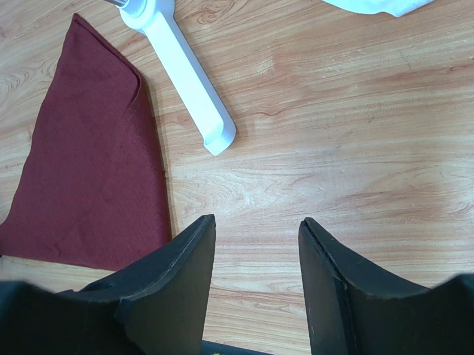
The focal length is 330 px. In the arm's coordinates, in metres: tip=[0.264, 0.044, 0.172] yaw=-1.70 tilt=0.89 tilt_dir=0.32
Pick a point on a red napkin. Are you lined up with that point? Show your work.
Red napkin: at (89, 217)
Going straight down, the gripper lands at: (343, 184)
Gap right in the picture ≈ -0.362 m
Gap up in the picture ≈ -0.066 m
Picture right, in the arm's axes = (cos(yaw), sin(yaw)) = (cos(-1.70), sin(-1.70)) = (-0.129, -0.992)
Picture up, in the arm's axes = (-sin(yaw), cos(yaw)) = (0.992, -0.129)
Move = gap right · picture right + gap up · picture up = -0.362 · (-0.129, -0.992) + (-0.066) · (0.992, -0.129) = (-0.019, 0.368) m
Goal = tip + move = (0.264, 0.044) + (-0.019, 0.368) = (0.245, 0.412) m
Distance to move = √((-0.019)² + 0.368²) = 0.368 m
Lined up (within 0.02 m)? 0.368 ≥ 0.02, so no
